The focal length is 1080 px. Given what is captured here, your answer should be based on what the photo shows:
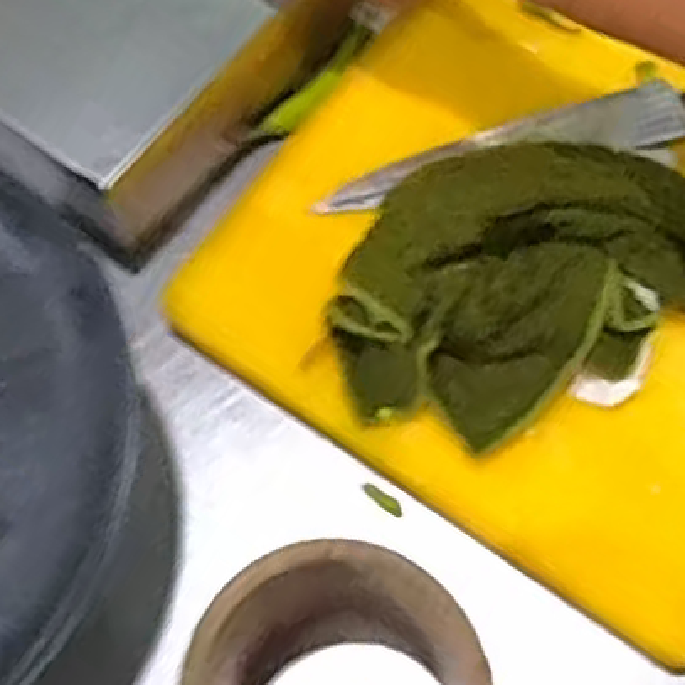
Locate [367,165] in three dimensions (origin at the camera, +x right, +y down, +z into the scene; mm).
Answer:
(13, -93, 561)

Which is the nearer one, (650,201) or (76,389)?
(76,389)

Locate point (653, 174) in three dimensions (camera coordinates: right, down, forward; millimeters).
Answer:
(151, -82, 517)

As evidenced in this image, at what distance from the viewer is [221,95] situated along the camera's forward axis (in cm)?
54.3

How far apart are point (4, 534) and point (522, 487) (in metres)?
0.222

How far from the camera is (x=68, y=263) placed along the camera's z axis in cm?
41.7

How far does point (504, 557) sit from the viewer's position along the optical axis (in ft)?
1.670

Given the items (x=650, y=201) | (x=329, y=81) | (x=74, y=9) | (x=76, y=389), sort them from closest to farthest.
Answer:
(x=76, y=389) < (x=650, y=201) < (x=74, y=9) < (x=329, y=81)

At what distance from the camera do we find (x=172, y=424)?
54.3cm

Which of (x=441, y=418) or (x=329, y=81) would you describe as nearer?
(x=441, y=418)

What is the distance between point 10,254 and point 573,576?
0.278 metres

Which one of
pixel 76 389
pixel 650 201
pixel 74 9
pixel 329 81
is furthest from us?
pixel 329 81

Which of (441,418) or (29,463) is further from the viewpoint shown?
(441,418)

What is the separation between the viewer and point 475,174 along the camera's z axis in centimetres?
50.1

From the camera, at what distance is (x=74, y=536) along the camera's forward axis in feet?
1.327

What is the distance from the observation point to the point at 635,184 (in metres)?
0.494

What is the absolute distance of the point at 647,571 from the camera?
1.580 ft

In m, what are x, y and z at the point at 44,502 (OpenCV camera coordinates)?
(-0.111, 0.059, 0.411)

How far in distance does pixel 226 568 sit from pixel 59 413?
14.3cm

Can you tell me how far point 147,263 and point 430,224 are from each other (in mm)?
169

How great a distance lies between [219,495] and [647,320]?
21.9cm

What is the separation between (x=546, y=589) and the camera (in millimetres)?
502

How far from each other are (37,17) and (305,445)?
253 mm
